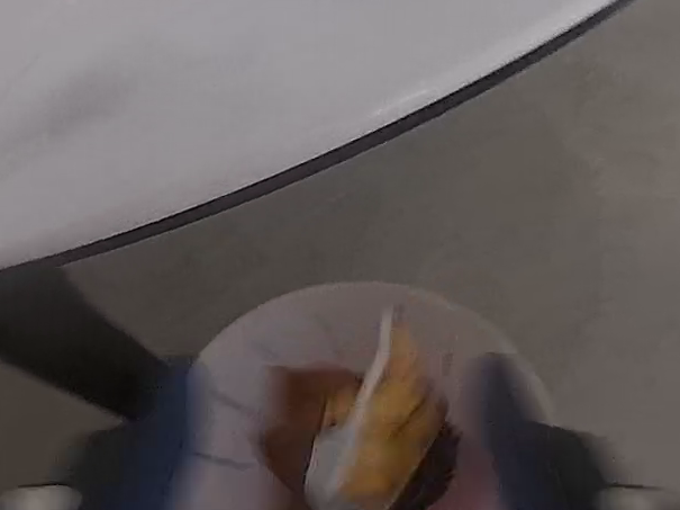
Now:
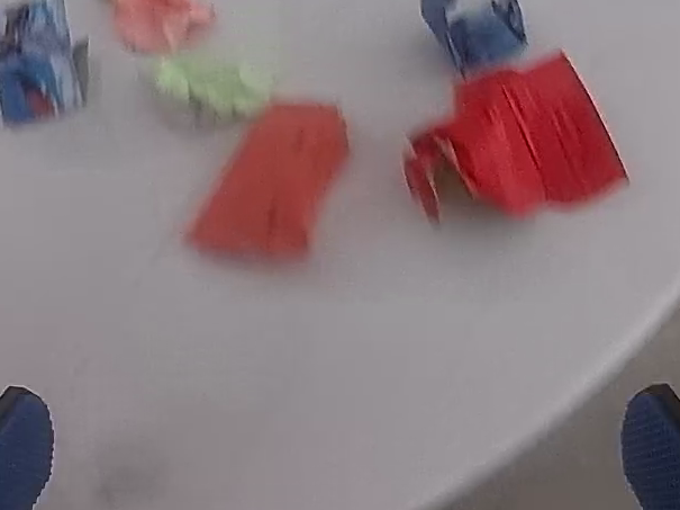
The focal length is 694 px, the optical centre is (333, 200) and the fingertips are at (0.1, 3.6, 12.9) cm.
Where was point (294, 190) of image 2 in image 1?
out of view
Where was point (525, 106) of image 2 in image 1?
out of view
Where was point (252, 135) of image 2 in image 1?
out of view
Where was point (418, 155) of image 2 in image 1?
out of view
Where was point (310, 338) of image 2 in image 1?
out of view
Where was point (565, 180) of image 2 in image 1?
out of view
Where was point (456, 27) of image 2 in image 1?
out of view
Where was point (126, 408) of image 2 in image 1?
[99, 48]
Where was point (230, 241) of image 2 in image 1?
out of view
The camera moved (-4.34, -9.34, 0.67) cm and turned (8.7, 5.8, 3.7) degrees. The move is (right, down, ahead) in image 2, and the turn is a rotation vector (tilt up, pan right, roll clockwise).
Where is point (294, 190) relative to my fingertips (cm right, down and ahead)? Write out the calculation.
In image 1: out of view, so can't triangulate
Depth ~ 27.3 cm
Right of the camera = (x - centre x) * depth / focal length = (294 - 333) * 27.3 / 694 = -1.5 cm
Down from the camera = (y - centre y) * depth / focal length = (190 - 200) * 27.3 / 694 = -0.4 cm
From the fingertips = (right, down, depth) - fingertips = (-1.5, -0.4, 27.3) - (0.1, 3.6, 12.9) = (-1.6, -4.0, 14.4) cm
Between the fingers? no
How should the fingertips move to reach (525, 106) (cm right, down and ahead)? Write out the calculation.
In image 1: out of view, so can't triangulate
Depth ~ 26.0 cm
Right of the camera ~ 7.4 cm
Down from the camera ~ -3.7 cm
From the fingertips = (right, down, depth) - fingertips = (7.4, -3.7, 26.0) - (0.1, 3.6, 12.9) = (7.3, -7.3, 13.1) cm
Between the fingers? no
